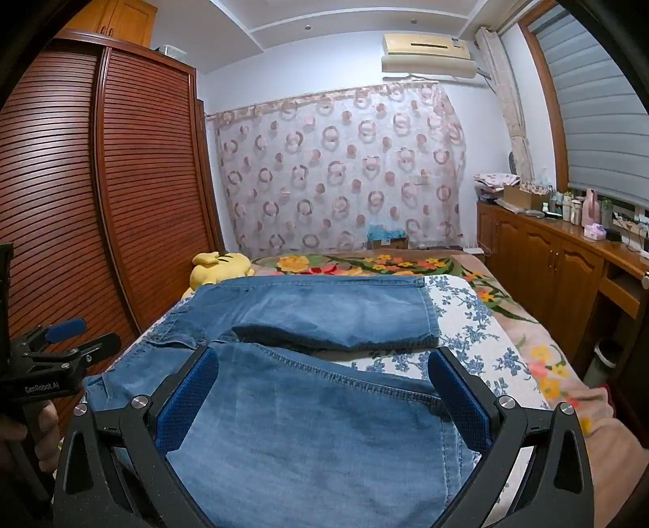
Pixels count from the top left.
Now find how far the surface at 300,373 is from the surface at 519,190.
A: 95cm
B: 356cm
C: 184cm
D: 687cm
C
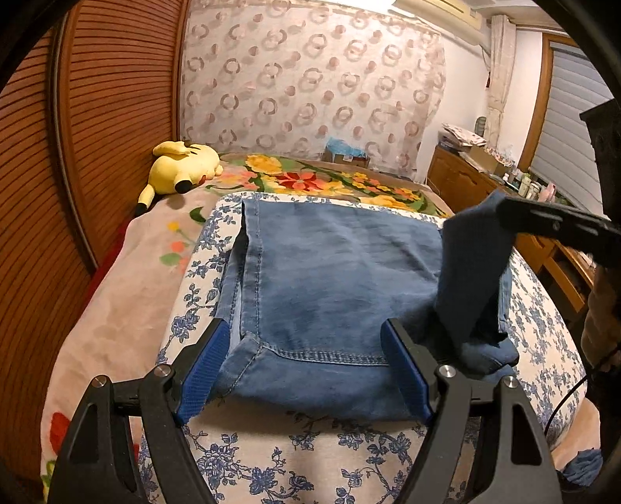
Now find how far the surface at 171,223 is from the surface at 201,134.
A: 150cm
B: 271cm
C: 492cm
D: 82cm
A
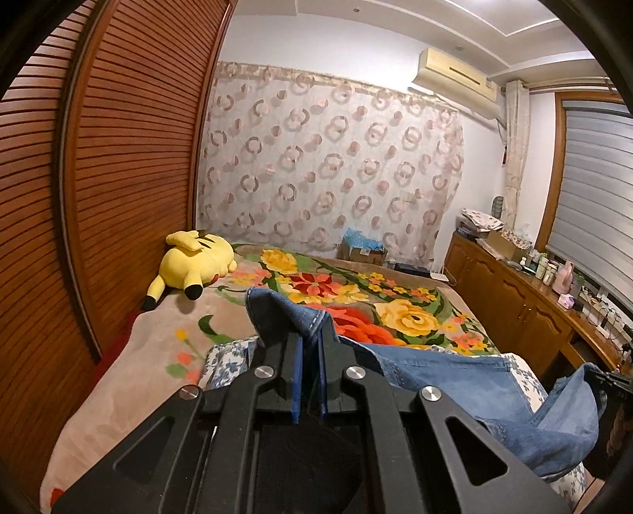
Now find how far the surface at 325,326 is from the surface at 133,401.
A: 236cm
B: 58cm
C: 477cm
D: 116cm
B
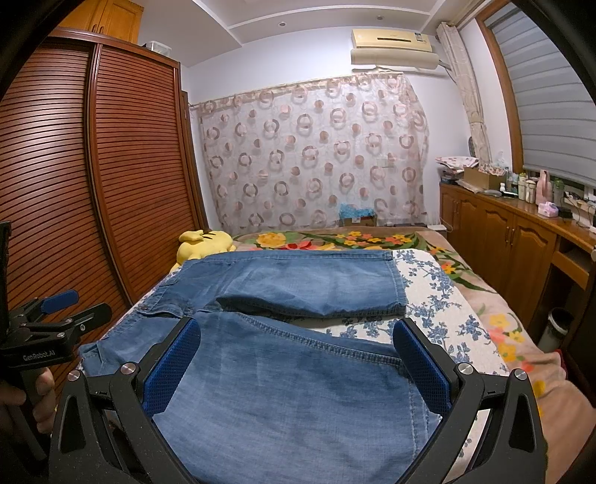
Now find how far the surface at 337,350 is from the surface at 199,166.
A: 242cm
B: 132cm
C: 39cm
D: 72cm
A
